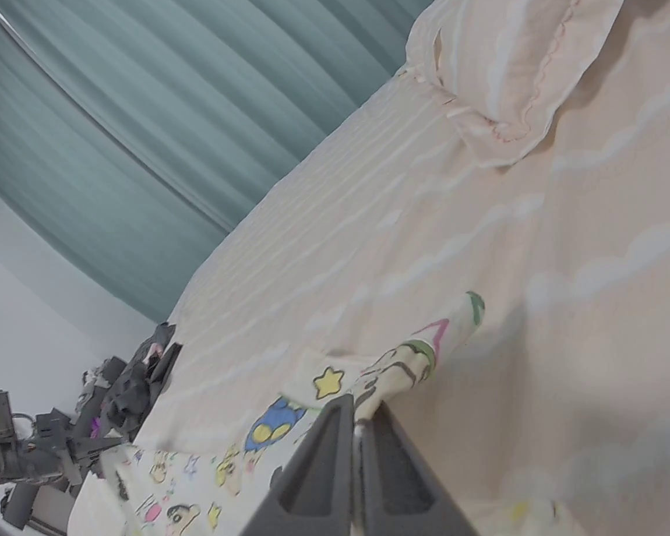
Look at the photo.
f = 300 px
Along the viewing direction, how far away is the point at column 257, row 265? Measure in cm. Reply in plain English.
Relative to the camera, the point at column 257, row 265 sits at a depth of 59.4 cm.

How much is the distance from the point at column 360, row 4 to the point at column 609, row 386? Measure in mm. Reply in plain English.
The point at column 360, row 4 and the point at column 609, row 386 are 1431 mm apart.

